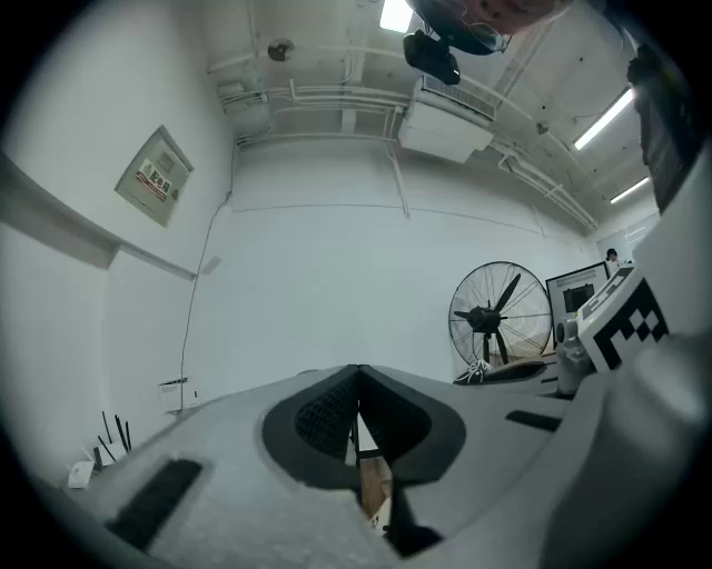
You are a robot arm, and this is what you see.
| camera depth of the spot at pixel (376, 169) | 68.8 in |
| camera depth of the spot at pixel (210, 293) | 45.6 in |
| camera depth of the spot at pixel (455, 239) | 63.0 in |
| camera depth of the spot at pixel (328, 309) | 49.3 in |
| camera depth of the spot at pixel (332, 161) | 67.1 in |
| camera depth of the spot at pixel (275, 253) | 52.3 in |
